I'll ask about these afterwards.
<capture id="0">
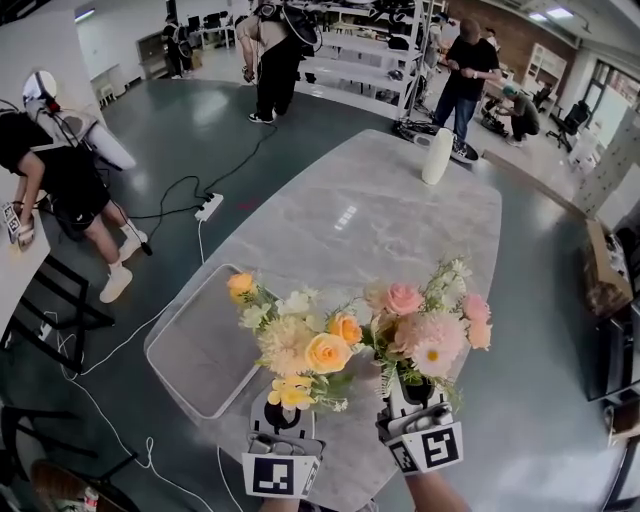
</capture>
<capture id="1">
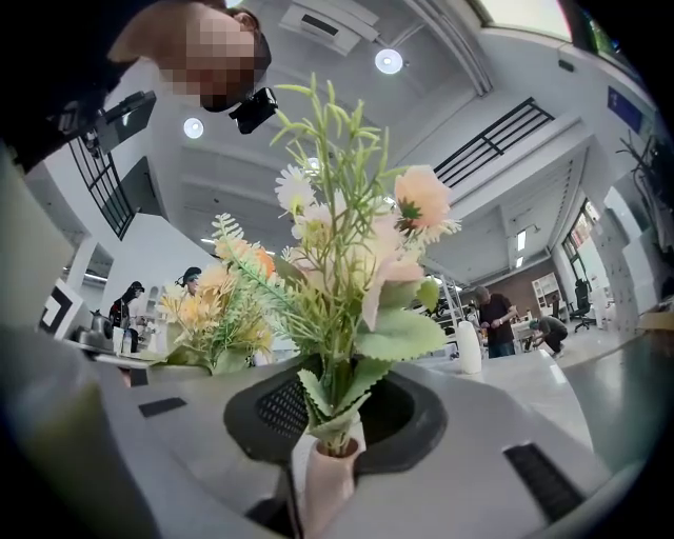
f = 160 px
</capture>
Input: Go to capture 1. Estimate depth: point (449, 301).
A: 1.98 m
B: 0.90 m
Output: A
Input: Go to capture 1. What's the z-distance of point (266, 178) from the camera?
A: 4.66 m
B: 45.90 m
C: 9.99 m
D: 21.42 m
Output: A
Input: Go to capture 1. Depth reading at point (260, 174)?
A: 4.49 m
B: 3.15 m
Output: A
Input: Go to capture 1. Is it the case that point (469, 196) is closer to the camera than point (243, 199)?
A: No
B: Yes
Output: B
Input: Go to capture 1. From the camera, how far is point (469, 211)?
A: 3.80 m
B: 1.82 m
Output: B
